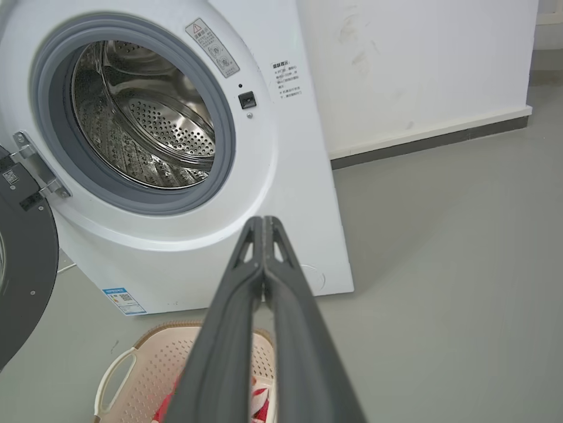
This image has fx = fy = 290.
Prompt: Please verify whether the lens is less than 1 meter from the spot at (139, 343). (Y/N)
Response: Y

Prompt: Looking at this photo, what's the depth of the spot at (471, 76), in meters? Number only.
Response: 0.938

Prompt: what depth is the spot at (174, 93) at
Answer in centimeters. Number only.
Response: 78.9

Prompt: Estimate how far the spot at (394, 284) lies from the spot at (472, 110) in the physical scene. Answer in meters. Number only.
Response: 0.704

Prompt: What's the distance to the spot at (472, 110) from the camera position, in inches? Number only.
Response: 39.5

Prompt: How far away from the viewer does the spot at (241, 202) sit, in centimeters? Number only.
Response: 53.6

